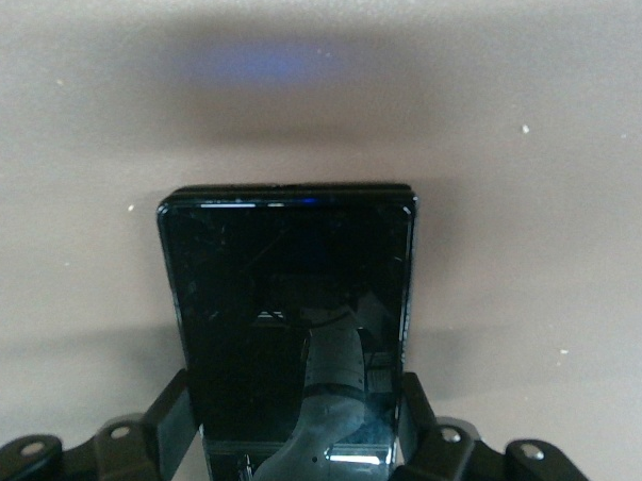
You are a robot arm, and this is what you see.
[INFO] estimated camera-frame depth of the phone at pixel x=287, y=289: 116 mm
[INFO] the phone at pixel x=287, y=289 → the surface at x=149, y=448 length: 55 mm
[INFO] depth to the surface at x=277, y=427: 135 mm
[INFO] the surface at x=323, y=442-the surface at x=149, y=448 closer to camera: the surface at x=149, y=448
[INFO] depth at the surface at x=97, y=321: 137 mm
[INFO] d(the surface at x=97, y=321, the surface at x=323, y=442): 84 mm
